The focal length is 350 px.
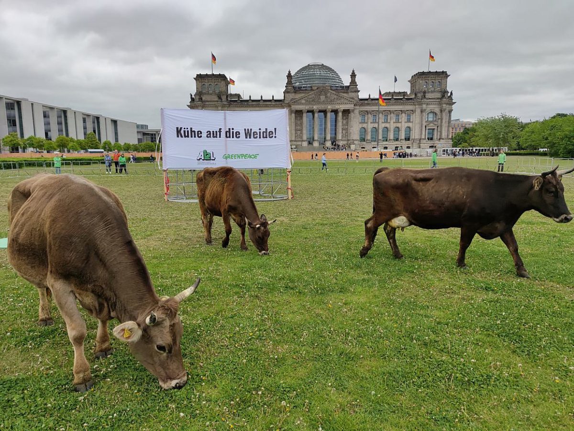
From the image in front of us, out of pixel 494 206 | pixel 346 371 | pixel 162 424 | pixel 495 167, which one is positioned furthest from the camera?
pixel 495 167

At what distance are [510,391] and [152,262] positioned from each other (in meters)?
7.51

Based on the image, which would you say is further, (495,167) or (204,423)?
(495,167)

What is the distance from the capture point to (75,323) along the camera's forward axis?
161 inches

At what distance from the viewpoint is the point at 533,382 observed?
4.16 metres

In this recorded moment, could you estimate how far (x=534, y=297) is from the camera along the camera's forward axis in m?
6.46

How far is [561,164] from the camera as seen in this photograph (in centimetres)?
4159

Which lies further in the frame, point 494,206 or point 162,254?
point 162,254

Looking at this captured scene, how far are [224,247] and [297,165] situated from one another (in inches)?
1840

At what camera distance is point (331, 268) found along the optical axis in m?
8.15

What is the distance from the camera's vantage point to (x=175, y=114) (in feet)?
57.0

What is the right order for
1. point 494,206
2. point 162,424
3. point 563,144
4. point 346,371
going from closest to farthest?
1. point 162,424
2. point 346,371
3. point 494,206
4. point 563,144

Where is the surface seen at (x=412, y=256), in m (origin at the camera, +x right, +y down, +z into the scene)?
(3.25, 1.06, 9.14)

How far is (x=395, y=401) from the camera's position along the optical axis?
3.88 meters

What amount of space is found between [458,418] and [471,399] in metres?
0.41

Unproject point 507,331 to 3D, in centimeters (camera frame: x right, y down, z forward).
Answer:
(331, 174, 529)

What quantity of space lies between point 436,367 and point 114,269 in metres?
4.10

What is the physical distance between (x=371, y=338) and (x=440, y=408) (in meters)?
1.43

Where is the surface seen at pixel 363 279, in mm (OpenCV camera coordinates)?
(1617, 1354, 7469)

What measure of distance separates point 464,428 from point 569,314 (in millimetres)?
3665

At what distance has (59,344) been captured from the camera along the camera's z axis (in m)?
5.01

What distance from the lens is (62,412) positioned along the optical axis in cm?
376

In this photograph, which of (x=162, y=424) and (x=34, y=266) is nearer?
(x=162, y=424)
